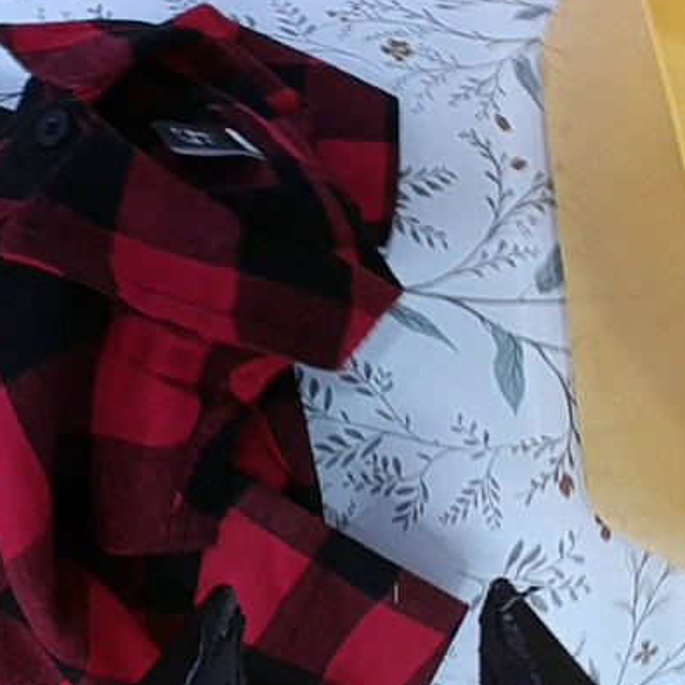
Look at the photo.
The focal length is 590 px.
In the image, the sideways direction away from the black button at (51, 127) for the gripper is right.
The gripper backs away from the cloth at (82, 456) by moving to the right.
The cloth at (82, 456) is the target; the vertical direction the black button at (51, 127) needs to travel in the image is down.
